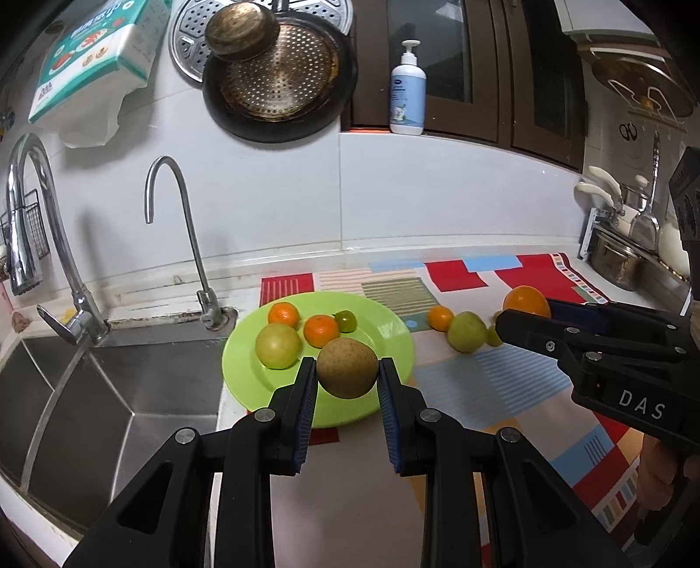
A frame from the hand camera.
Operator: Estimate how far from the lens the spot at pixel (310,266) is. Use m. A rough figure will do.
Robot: 0.46 m
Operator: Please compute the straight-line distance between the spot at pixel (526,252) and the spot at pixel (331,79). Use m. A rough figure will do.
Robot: 0.55 m
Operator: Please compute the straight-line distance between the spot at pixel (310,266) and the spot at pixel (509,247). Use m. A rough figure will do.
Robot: 0.43 m
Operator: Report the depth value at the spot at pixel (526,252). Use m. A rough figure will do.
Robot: 0.53 m
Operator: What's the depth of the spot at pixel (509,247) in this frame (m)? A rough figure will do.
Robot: 0.52 m
